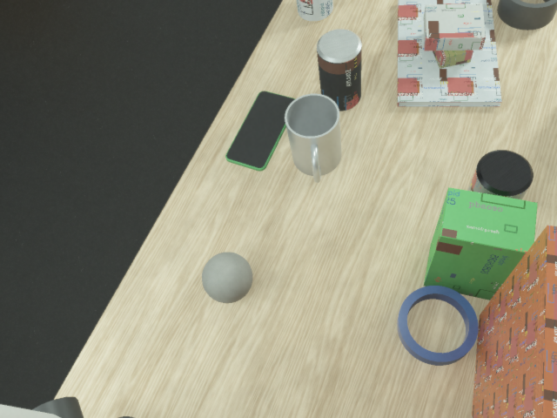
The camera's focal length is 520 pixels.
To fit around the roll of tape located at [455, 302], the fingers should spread 9.7 centimetres.
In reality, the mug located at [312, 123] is 7.4 centimetres wide.
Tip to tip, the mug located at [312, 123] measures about 12.8 centimetres.
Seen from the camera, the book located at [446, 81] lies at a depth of 84.3 centimetres.
